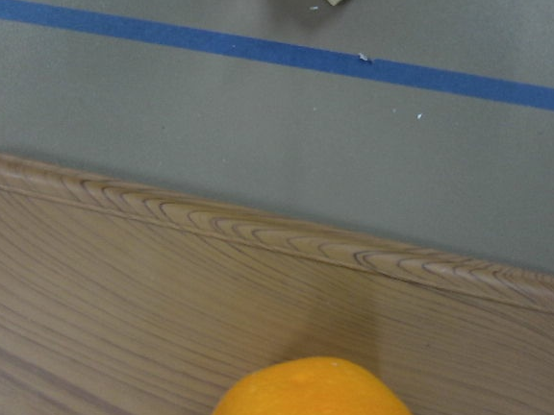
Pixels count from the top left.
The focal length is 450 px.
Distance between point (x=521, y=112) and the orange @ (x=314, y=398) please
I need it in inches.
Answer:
6.1 inches
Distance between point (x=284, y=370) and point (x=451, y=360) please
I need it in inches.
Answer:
2.9 inches
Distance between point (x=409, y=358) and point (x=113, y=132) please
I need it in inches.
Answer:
6.2 inches
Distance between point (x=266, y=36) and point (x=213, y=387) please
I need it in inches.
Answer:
6.0 inches
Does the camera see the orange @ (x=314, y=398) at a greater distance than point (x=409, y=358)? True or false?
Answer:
false
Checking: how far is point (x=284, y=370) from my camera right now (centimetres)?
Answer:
14.5 centimetres
